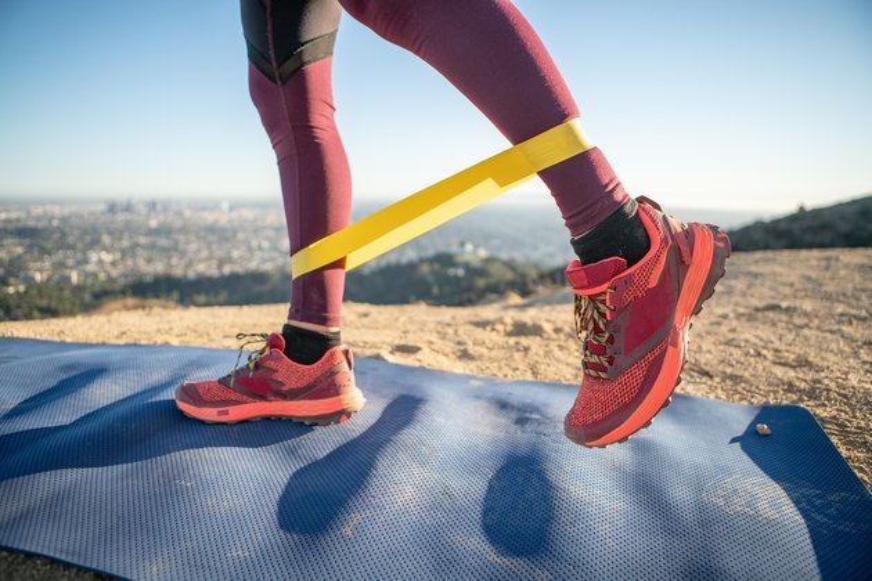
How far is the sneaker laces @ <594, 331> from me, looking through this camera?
Approx. 22.6 inches
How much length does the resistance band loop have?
Approx. 12.6 inches
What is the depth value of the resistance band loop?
Approx. 21.0 inches
